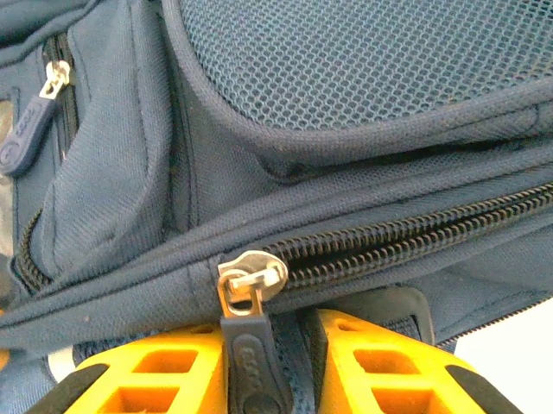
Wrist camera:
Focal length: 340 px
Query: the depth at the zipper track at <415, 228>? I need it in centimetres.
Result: 8
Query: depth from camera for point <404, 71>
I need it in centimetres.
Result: 8
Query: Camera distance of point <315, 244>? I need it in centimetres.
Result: 7
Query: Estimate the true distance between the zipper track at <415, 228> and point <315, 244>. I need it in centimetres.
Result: 2
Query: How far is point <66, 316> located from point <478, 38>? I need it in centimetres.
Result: 12
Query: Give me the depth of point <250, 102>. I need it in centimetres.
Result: 8
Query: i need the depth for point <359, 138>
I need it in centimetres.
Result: 8
